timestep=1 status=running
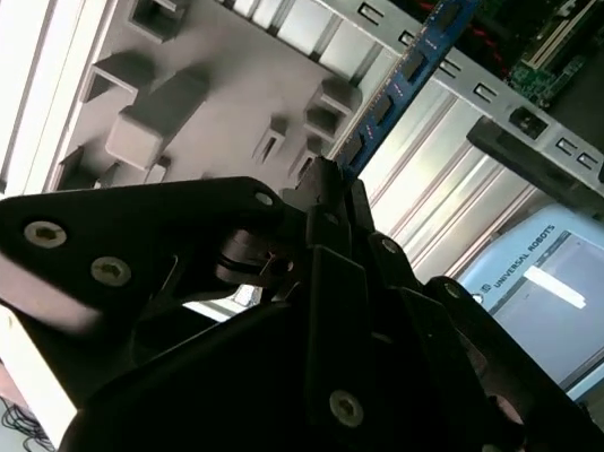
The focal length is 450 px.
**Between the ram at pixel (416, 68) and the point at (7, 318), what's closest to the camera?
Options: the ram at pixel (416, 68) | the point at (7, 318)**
the point at (7, 318)

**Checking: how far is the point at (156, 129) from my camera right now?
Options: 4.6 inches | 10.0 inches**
10.0 inches

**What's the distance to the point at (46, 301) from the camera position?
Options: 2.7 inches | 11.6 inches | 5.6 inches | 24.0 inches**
2.7 inches

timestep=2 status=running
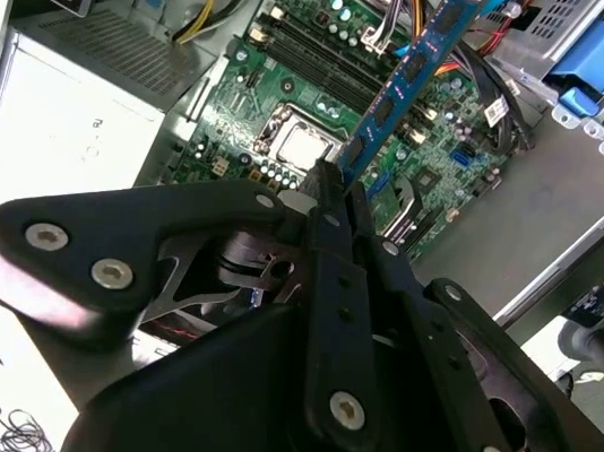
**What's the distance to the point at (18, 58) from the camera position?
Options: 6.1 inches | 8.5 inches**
8.5 inches

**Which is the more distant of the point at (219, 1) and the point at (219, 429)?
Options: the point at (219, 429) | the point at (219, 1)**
the point at (219, 1)

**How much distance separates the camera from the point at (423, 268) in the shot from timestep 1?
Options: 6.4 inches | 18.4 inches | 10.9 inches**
18.4 inches

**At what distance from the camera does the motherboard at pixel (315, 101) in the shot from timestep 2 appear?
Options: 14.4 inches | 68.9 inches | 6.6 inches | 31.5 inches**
14.4 inches

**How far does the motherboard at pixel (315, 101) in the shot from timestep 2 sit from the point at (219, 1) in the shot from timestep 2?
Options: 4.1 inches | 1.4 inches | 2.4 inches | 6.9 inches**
4.1 inches

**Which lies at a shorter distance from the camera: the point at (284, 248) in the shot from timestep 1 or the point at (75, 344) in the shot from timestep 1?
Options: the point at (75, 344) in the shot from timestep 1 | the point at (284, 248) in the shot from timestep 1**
the point at (75, 344) in the shot from timestep 1

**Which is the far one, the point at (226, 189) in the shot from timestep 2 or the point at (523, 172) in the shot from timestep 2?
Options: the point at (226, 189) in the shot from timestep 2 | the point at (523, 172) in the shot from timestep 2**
the point at (523, 172) in the shot from timestep 2

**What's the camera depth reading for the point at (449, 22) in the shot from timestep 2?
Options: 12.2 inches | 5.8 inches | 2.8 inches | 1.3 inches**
5.8 inches

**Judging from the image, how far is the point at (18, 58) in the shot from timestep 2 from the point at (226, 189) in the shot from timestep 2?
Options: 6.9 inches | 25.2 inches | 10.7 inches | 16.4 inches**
6.9 inches

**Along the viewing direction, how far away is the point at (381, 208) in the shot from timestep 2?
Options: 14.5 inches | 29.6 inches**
14.5 inches

